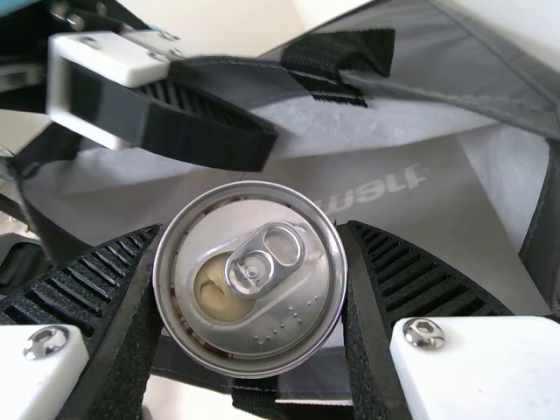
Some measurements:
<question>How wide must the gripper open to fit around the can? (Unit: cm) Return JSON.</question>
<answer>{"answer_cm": 5.3}</answer>
